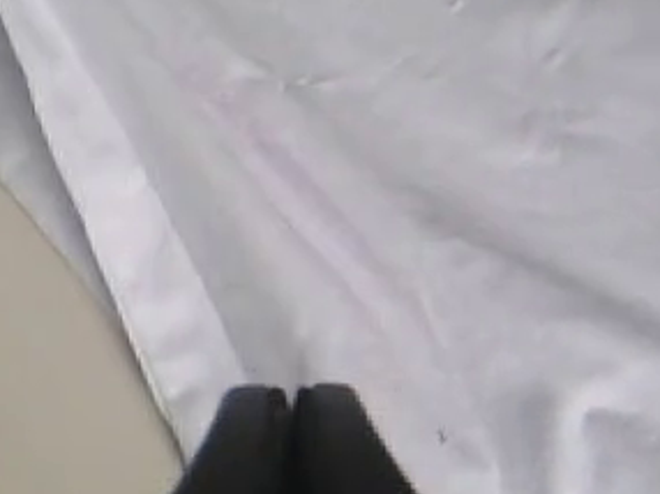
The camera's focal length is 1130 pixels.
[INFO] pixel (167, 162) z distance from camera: 33.2 cm
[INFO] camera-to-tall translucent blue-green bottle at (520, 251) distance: Not in this picture
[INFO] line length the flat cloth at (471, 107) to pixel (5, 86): 14.2 cm
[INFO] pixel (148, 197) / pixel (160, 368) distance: 4.9 cm
